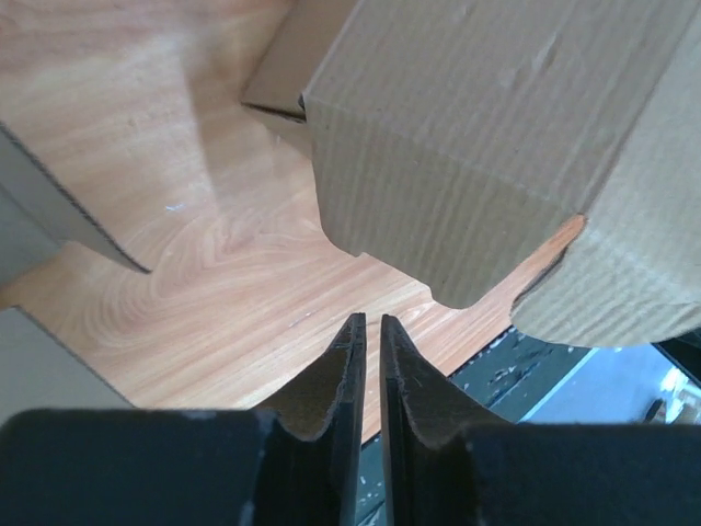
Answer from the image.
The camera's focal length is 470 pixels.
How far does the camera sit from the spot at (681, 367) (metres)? Approximately 0.181 m.
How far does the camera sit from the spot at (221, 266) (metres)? Approximately 0.211 m.
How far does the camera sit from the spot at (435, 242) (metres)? Approximately 0.145 m.
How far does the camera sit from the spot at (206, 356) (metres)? Approximately 0.221 m.
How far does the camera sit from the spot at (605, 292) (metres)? Approximately 0.126 m.
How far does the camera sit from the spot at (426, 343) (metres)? Approximately 0.320 m.
